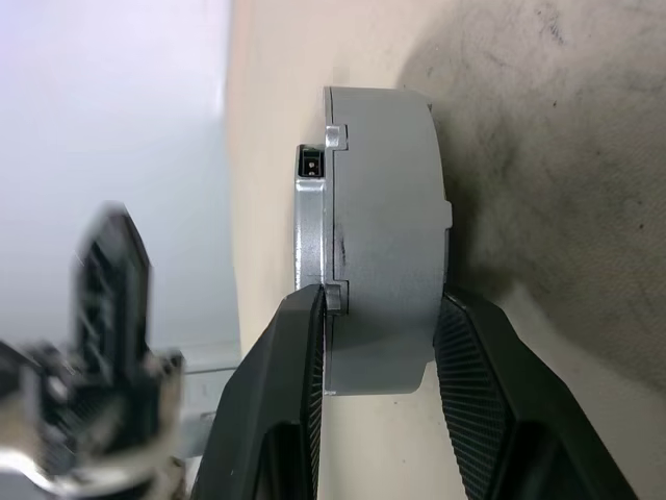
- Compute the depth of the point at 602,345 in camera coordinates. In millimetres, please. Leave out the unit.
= 80
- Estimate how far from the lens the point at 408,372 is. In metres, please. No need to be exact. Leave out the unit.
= 0.10
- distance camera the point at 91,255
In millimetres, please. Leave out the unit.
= 164
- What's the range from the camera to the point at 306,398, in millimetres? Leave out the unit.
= 62
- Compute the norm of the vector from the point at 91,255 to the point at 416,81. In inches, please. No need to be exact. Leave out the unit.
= 6
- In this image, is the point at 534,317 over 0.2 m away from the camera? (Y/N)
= N
